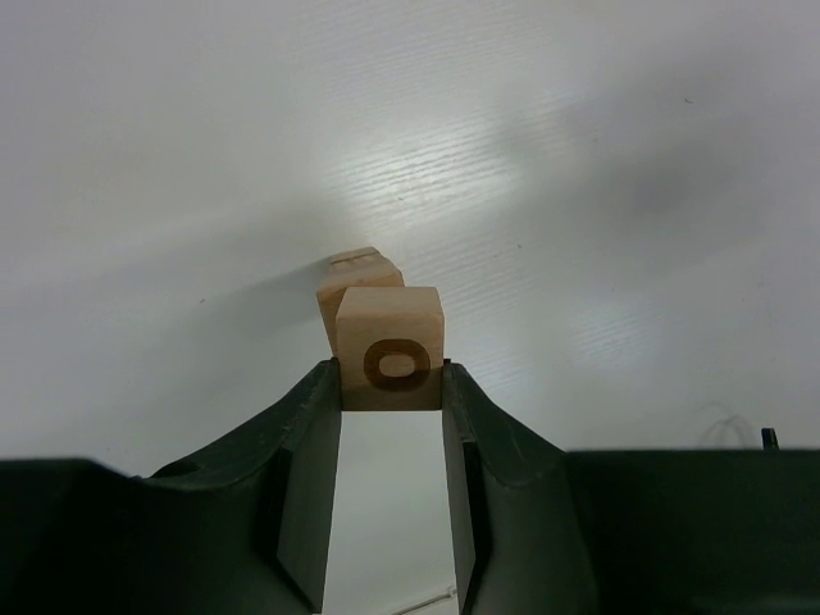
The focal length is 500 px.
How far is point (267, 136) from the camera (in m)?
0.32
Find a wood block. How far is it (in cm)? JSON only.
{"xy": [388, 327], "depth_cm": 13.8}
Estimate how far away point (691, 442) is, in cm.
41.0
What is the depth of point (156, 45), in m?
0.30
